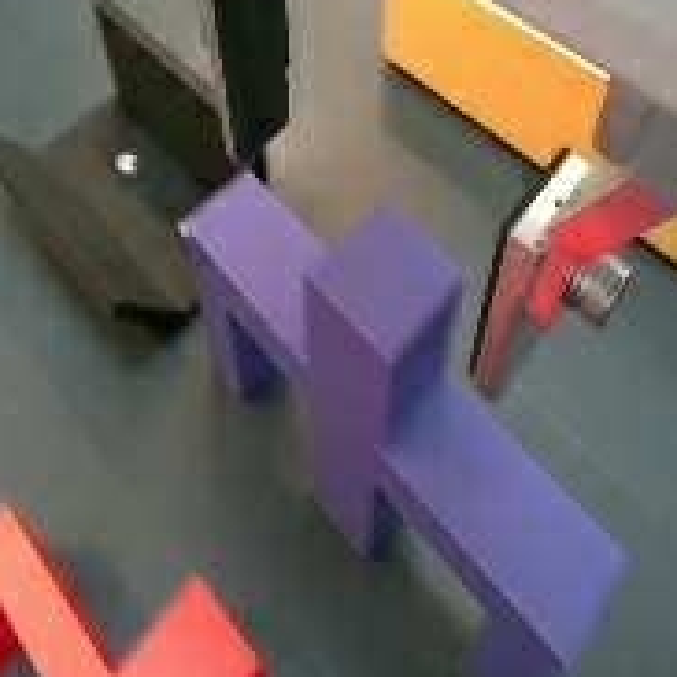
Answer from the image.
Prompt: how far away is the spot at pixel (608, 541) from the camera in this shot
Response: Estimated at 15.3 cm.

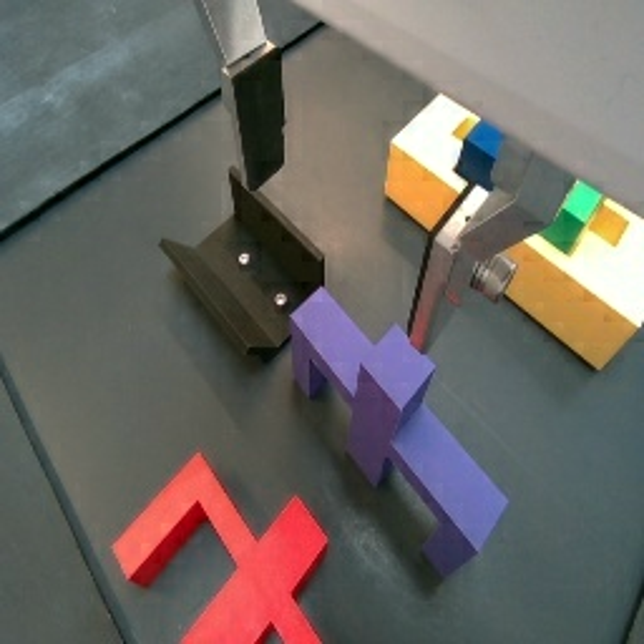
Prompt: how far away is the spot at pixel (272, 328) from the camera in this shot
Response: Estimated at 34.0 cm.

